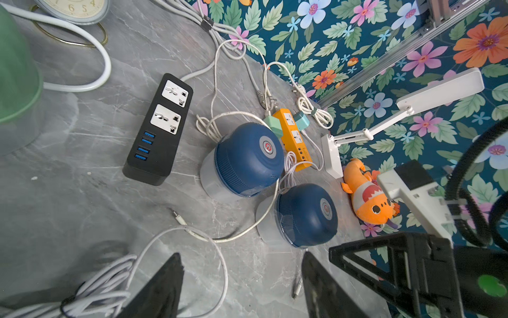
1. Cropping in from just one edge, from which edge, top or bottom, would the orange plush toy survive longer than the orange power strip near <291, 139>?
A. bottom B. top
B
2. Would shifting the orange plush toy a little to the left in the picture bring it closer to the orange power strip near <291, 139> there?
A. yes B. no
A
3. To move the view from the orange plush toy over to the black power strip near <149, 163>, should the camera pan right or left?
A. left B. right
A
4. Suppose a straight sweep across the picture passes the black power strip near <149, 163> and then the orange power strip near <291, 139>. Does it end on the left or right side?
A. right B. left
A
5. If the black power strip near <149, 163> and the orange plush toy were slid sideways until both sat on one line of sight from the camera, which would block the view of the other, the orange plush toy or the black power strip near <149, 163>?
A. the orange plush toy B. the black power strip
B
